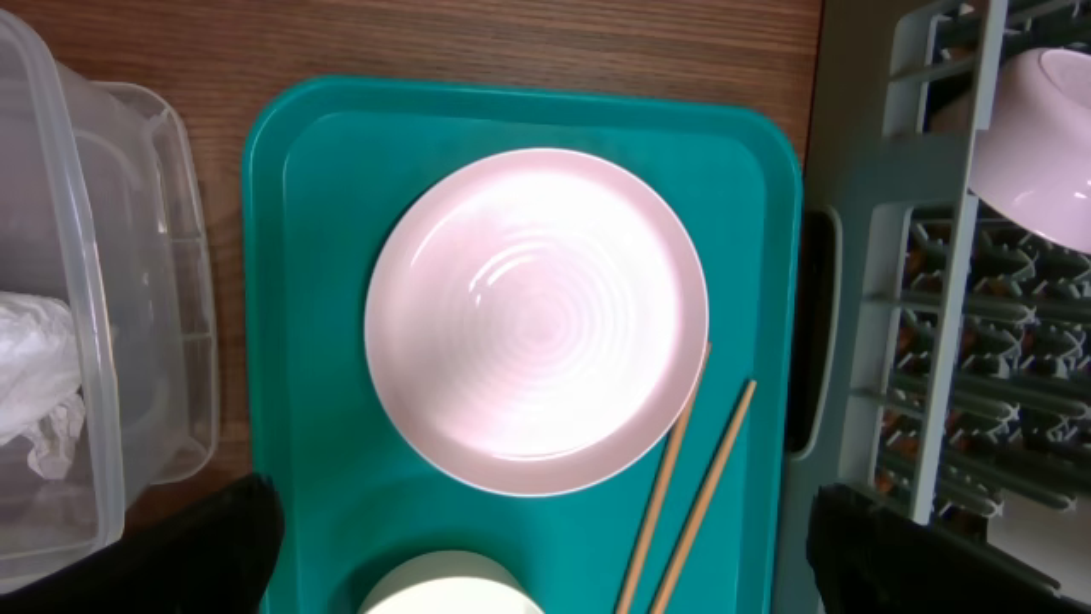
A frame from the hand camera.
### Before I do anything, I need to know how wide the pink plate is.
18.6 cm

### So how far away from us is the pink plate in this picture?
30.8 cm

